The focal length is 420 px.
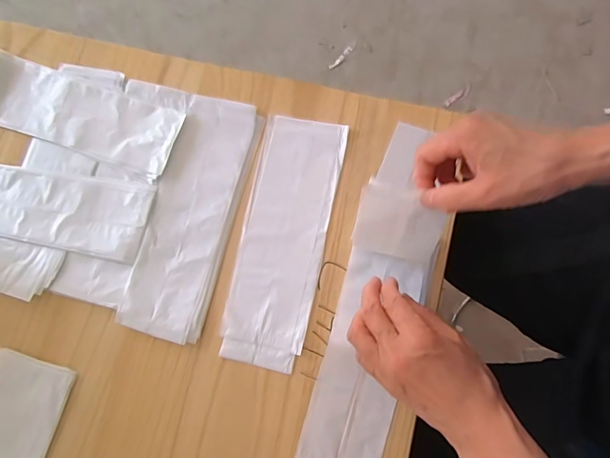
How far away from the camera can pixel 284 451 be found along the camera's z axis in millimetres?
402

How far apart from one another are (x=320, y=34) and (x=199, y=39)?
0.972ft

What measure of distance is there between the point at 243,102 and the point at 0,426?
0.41 m

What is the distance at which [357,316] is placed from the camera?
1.153 ft

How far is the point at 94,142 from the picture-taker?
1.550 feet

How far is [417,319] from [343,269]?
0.12 meters

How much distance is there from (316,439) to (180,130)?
347mm

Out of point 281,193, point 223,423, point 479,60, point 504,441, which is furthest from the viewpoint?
point 479,60

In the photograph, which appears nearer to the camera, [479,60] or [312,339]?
[312,339]

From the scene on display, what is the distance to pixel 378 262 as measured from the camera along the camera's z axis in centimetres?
42.8

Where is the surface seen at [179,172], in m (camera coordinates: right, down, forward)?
(-0.135, -0.061, 0.455)

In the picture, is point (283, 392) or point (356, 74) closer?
point (283, 392)

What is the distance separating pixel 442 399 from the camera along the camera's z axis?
309 millimetres

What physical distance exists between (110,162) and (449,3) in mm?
937

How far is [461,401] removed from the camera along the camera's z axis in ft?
1.00

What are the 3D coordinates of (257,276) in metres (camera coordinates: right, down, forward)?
(-0.049, 0.049, 0.433)

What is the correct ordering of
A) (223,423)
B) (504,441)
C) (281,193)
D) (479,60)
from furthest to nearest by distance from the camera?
(479,60), (281,193), (223,423), (504,441)

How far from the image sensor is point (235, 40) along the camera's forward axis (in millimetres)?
1044

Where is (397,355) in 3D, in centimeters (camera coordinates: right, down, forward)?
(6.9, 9.4, 31.3)

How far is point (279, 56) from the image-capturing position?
102.1 cm

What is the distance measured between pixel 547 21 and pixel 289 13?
0.59m

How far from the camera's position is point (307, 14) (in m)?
1.00

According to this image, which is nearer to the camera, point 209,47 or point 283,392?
point 283,392
